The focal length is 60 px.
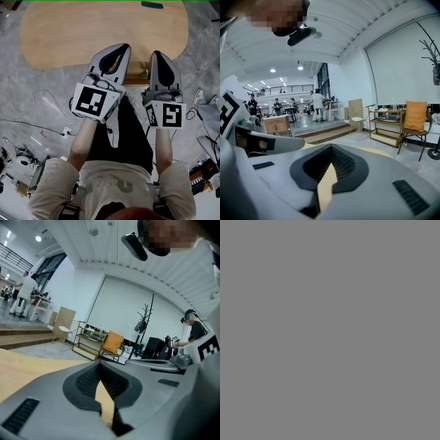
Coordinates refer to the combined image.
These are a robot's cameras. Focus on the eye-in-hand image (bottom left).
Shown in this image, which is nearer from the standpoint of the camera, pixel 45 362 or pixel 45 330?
pixel 45 362

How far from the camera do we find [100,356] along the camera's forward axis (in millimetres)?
1244

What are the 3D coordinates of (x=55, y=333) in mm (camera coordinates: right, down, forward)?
(-1650, 114, 1558)

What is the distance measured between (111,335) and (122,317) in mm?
680

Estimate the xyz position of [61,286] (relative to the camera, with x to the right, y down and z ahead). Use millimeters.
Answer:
(-1651, -1575, 1678)

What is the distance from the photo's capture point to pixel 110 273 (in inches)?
70.02

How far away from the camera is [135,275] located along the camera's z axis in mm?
1596

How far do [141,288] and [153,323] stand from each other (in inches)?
46.73

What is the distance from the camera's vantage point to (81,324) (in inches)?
58.75

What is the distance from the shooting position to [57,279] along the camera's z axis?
1.67 meters

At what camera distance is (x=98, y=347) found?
5.567ft

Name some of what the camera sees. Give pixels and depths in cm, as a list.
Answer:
- low shelf (89, 340): 139.4 cm

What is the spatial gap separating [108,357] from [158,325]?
71.75 inches

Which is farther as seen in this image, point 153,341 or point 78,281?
point 78,281

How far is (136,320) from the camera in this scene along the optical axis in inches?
74.10

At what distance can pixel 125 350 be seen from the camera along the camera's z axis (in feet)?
6.00

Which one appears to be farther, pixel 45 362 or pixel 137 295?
pixel 137 295

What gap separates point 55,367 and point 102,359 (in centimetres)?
150.5
